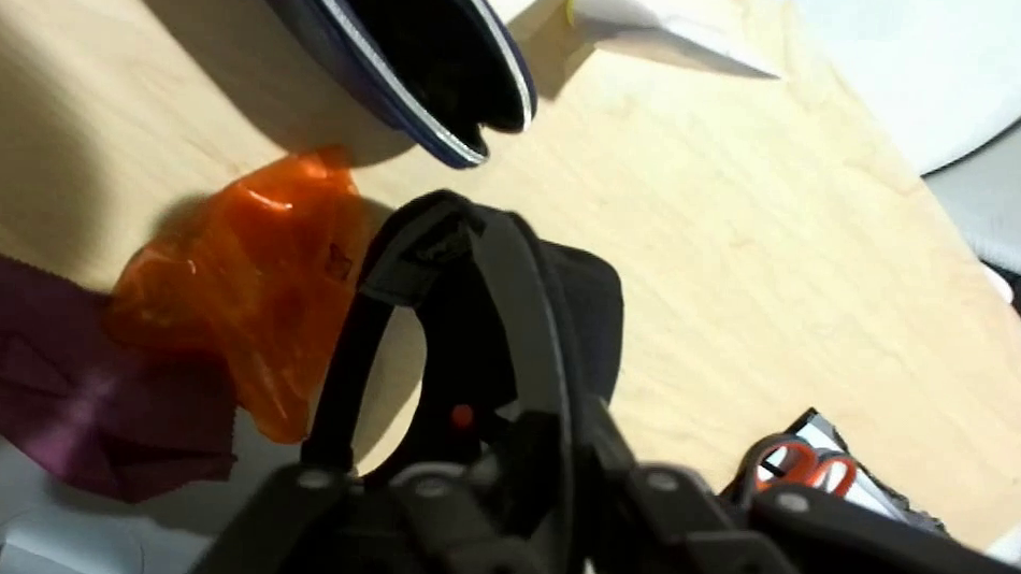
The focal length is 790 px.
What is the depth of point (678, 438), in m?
0.537
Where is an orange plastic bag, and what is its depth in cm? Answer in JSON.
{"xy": [265, 283], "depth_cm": 38.1}
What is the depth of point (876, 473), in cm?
60.5
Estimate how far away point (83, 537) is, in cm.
44.8
